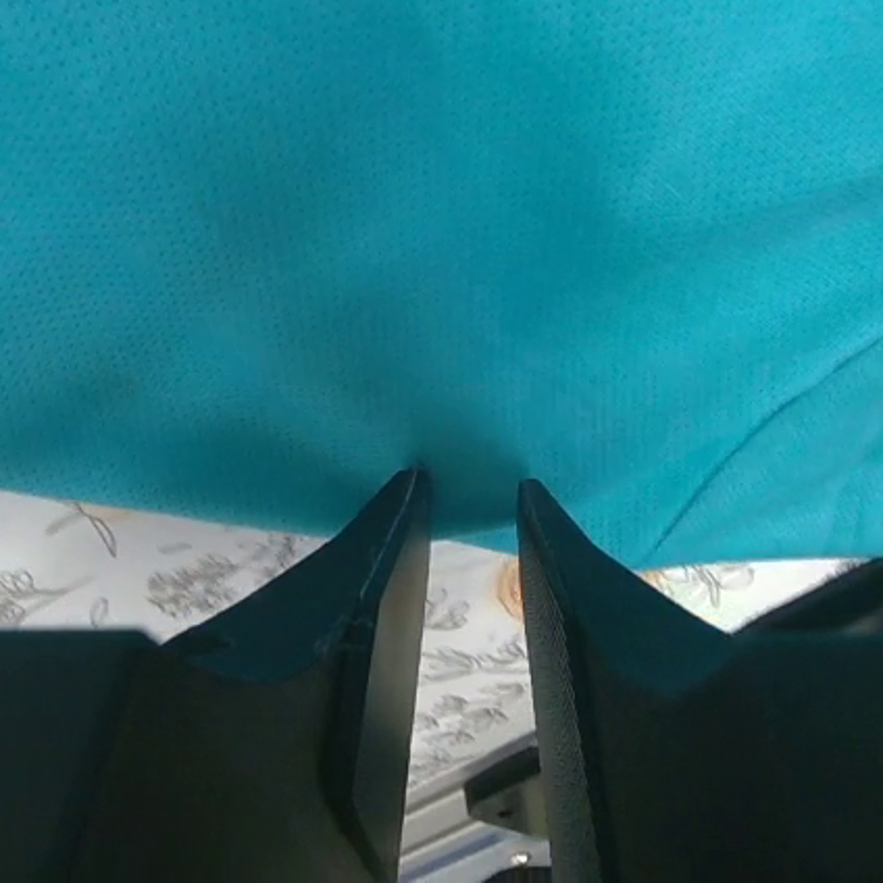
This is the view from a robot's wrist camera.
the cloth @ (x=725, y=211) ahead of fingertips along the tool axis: 1.0 inches
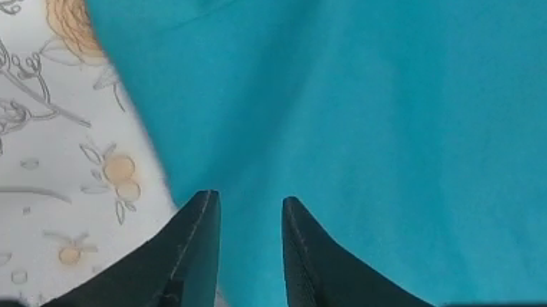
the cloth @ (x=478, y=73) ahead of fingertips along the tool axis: 4.0 inches
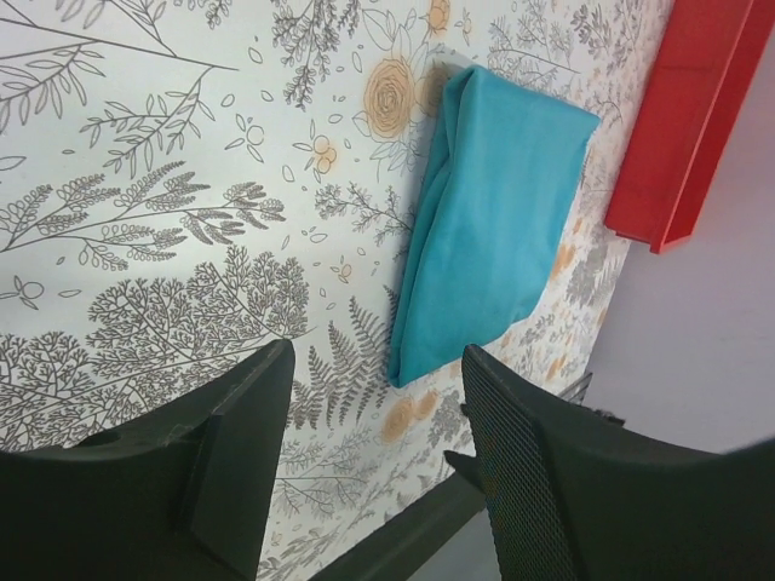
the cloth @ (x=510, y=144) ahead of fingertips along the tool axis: 7.5 inches
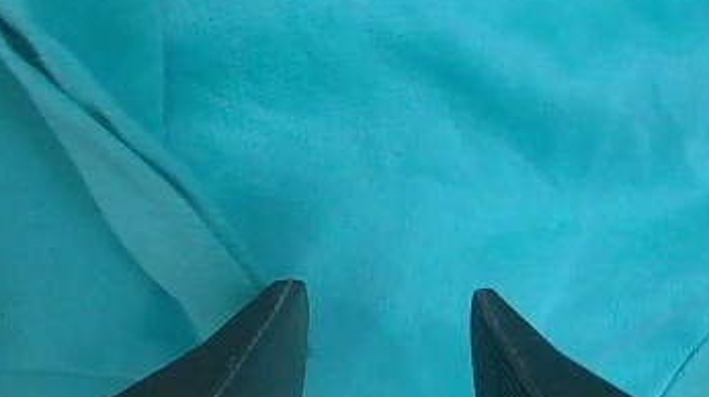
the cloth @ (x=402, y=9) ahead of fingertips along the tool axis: 2.5 inches
